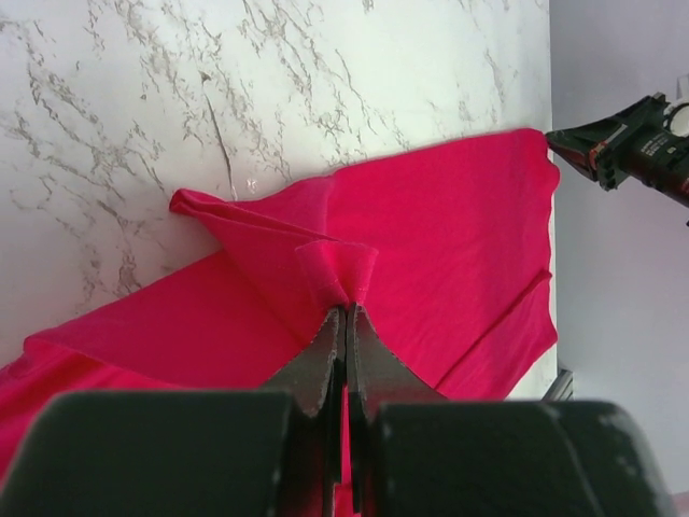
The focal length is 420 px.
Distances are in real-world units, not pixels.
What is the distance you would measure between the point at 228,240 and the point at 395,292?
0.18m

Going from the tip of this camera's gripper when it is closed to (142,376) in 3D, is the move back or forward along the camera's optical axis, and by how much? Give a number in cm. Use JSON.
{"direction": "forward", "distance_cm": 6.5}

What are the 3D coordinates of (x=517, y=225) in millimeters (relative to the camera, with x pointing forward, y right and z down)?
(537, 213, -44)

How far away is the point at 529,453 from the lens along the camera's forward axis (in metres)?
0.03

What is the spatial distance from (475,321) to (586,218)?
1.109 ft

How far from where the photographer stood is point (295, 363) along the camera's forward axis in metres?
0.09

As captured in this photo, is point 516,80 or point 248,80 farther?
point 516,80

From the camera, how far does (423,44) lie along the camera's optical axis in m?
0.37

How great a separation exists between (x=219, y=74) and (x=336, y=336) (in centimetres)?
19.3

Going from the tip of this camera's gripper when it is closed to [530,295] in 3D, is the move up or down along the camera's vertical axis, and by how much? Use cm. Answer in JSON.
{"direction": "down", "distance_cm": 3.0}

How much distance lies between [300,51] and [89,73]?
13.1cm

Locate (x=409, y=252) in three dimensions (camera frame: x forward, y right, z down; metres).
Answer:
(0.374, 0.052, -0.007)

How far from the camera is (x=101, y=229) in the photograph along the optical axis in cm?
20.4

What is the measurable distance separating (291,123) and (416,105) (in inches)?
5.54

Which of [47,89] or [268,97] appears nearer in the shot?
[47,89]

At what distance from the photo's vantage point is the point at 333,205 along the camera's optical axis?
30.4 centimetres

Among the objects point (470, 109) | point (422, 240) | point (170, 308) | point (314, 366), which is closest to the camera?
point (314, 366)

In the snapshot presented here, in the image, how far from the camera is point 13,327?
18.4 centimetres

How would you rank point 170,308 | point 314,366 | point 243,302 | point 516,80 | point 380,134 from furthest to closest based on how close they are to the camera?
point 516,80 > point 380,134 > point 243,302 > point 170,308 > point 314,366

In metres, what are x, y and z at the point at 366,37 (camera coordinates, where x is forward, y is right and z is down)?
(0.316, 0.012, -0.168)

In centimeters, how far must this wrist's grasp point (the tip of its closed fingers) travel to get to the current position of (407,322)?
24.1

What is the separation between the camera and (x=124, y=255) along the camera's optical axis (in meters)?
0.21

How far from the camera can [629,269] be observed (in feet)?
2.17

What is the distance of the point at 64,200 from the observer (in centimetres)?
19.2

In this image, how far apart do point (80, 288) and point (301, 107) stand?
0.562ft

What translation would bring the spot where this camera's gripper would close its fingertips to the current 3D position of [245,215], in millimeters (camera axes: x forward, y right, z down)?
(81, -55, -43)

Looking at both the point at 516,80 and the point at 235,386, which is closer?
the point at 235,386
